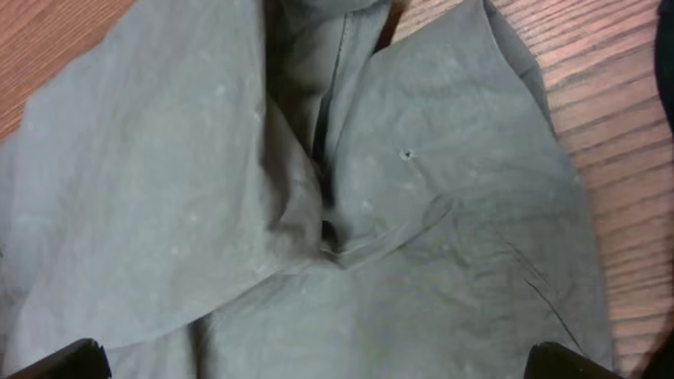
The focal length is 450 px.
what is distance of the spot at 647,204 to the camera 8.2in.
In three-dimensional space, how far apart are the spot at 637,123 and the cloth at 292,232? 6.4in.
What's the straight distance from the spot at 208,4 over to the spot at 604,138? 7.4in.
